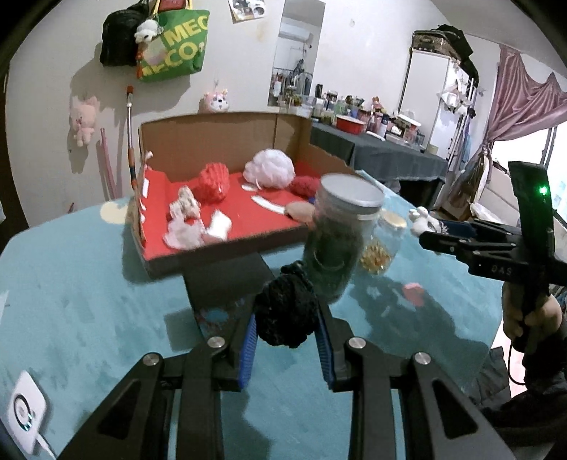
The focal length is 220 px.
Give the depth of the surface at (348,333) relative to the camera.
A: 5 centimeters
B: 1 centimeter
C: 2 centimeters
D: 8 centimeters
D
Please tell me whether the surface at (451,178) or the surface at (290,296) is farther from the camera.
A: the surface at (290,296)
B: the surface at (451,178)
B
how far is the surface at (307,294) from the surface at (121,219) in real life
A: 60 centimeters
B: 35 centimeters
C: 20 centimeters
B
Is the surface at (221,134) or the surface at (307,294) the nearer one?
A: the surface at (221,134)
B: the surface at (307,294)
B
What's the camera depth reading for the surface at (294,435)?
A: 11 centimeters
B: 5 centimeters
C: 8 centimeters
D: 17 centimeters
A
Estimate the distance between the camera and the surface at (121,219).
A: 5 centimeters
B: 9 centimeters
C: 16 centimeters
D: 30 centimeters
D
